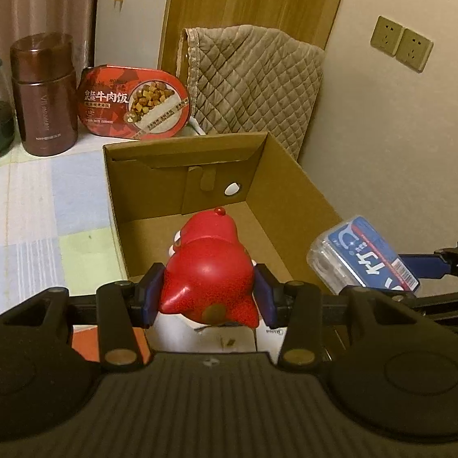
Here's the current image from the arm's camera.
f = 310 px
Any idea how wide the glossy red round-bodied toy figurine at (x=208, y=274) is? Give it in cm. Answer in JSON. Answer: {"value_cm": 4}
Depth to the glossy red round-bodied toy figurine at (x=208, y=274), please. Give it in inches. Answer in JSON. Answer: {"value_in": 5}
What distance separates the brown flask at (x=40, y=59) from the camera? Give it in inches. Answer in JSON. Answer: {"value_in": 15}
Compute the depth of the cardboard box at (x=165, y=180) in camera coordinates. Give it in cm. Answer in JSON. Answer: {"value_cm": 38}
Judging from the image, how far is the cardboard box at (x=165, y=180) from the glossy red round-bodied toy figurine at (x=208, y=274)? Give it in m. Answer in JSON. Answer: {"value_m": 0.26}
